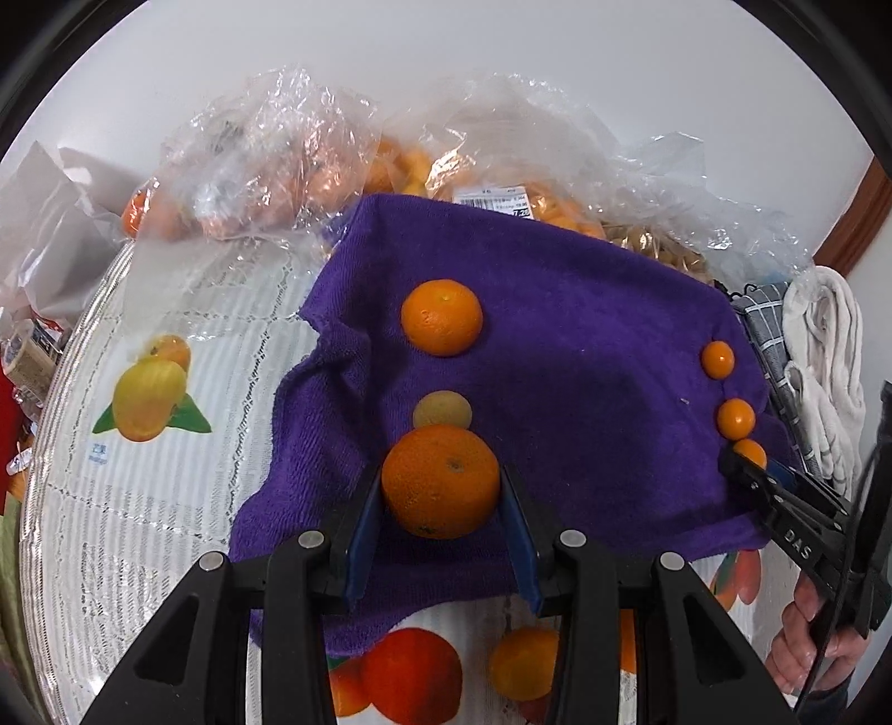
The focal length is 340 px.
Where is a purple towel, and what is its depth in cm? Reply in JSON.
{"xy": [585, 346], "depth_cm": 20.2}
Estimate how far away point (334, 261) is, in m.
0.156
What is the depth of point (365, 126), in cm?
19.2
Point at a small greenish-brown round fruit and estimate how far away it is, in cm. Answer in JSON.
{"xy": [441, 410], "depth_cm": 14.2}
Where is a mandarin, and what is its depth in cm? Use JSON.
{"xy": [440, 491], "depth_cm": 9.6}
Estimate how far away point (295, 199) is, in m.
0.183
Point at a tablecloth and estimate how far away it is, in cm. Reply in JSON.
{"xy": [167, 474], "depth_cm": 12.2}
